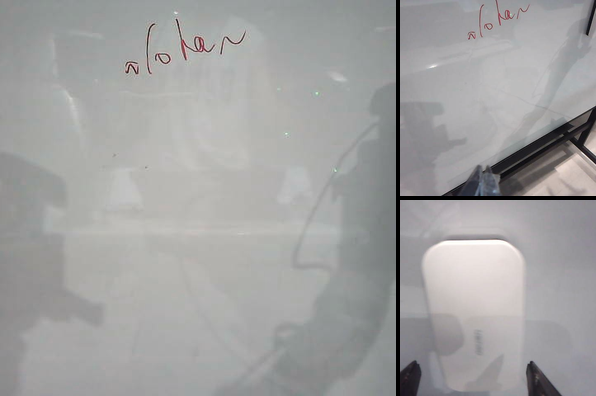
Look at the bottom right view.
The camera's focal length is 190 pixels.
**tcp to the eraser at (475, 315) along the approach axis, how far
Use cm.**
Around 4.2 centimeters forward.

